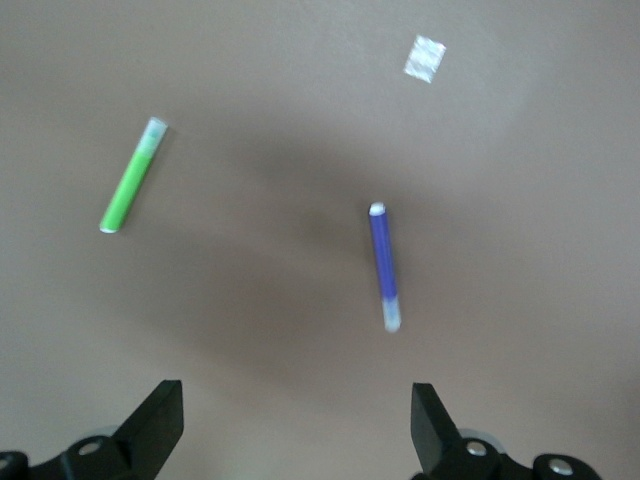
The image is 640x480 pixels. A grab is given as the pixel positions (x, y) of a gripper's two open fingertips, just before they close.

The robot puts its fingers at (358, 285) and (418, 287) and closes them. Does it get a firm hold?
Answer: Yes

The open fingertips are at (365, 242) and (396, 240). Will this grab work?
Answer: Yes

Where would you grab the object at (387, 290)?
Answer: [[365, 267], [403, 262]]

